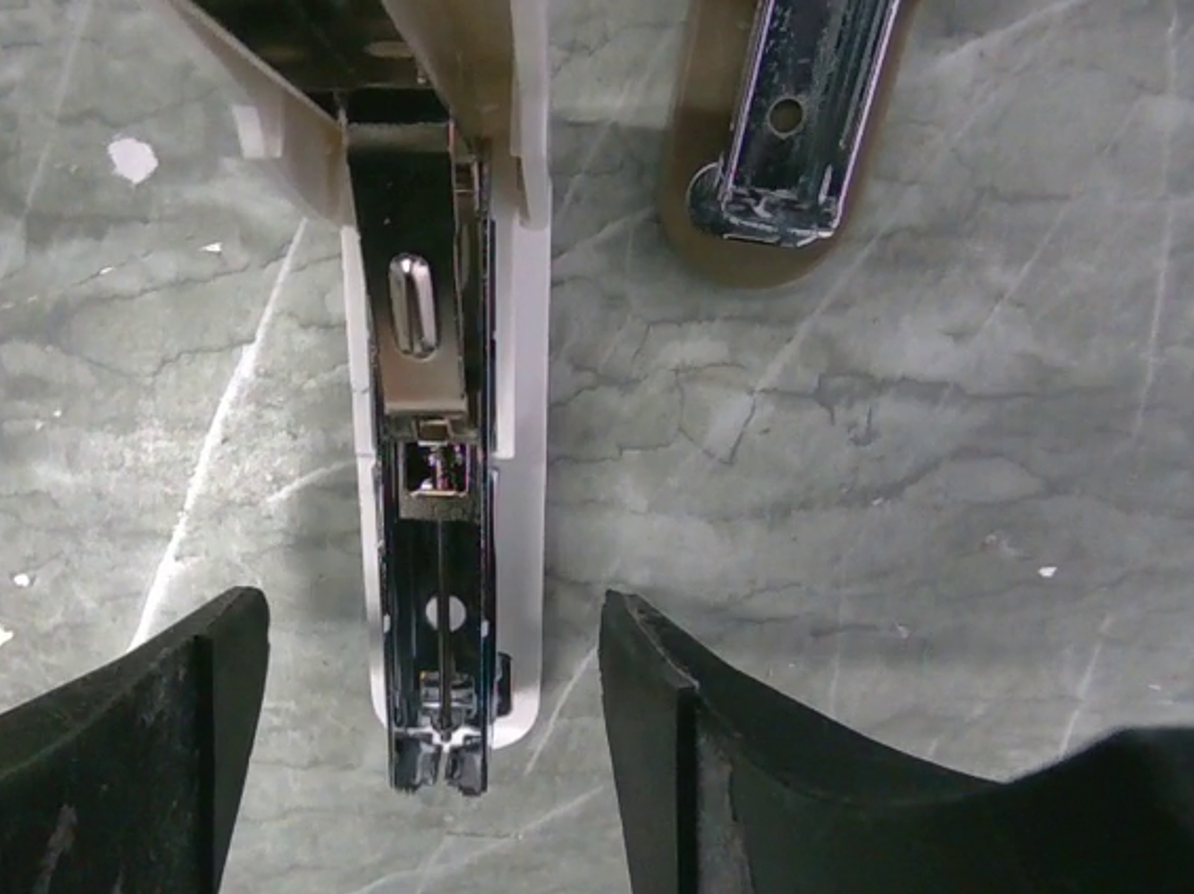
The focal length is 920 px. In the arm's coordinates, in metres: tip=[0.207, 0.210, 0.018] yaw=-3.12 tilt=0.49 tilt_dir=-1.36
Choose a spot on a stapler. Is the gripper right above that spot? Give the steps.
Stapler: pixel (393, 117)
Where the gripper would land: (432, 616)
Gap right in the image ~ 0.003 m
Gap up in the image ~ 0.074 m
Image right, in the arm's axes = (cos(yaw), sin(yaw)) = (cos(-3.12), sin(-3.12)) = (-1.000, -0.022)
Image up, in the arm's axes = (-sin(yaw), cos(yaw)) = (0.022, -1.000)
Move = gap right * image right + gap up * image up = 0.003 * (-1.000, -0.022) + 0.074 * (0.022, -1.000) = (-0.001, -0.074) m
Goal = tip + move = (0.207, 0.210) + (-0.001, -0.074) = (0.206, 0.136) m
Length of the move = sqrt((-0.001)**2 + (-0.074)**2) = 0.074 m
Lined up (within 0.02 m)? 0.074 >= 0.02, so no
